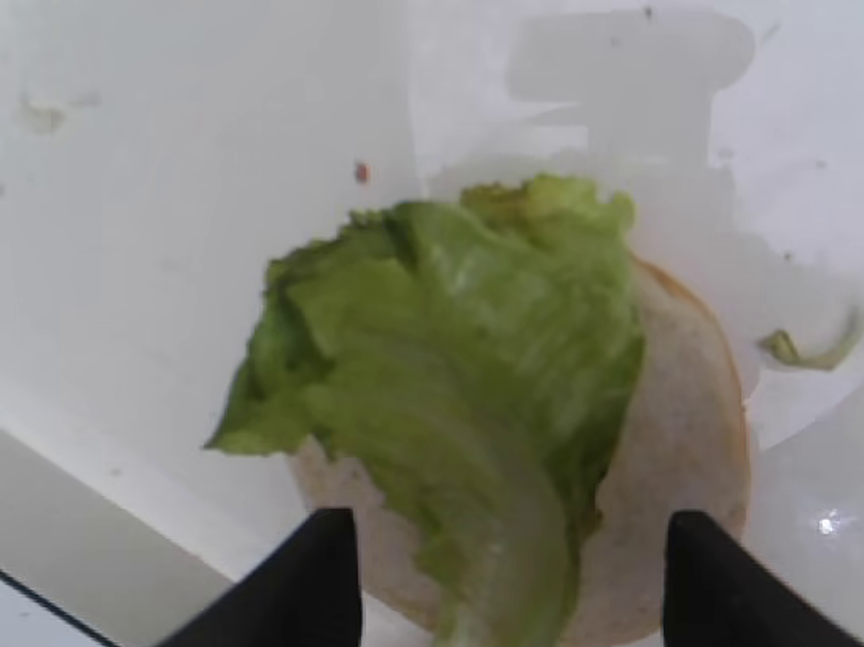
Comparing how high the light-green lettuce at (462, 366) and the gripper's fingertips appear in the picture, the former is higher.
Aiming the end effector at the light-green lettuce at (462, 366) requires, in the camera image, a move up.
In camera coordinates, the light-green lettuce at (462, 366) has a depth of 11.1 cm.
